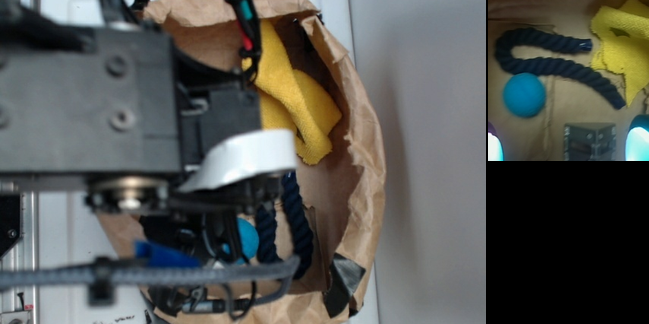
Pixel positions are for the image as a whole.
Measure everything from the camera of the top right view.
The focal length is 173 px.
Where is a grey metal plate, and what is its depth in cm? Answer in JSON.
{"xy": [588, 146], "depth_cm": 19.5}
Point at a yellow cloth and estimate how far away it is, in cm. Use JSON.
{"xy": [648, 50], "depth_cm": 20.4}
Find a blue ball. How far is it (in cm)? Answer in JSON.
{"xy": [524, 94], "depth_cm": 19.0}
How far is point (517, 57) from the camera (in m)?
0.233
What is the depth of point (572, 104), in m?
0.228
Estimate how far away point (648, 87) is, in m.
0.228
